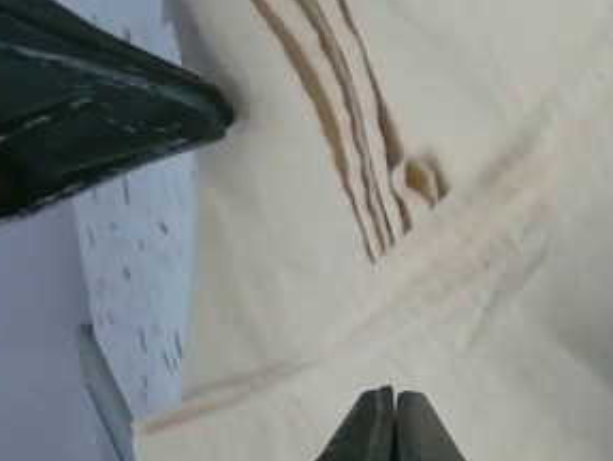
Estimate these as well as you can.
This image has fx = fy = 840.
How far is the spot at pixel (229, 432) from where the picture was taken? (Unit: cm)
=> It's 30.6 centimeters away.
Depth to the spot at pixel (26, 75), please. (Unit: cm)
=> About 24.6 centimeters.
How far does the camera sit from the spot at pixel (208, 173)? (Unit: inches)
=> Depth: 12.4 inches.
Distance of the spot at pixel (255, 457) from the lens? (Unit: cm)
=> Roughly 29.4 centimeters.
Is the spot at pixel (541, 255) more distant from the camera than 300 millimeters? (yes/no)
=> no
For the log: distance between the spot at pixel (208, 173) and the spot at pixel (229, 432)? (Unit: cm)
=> I'd say 9.4 centimeters.
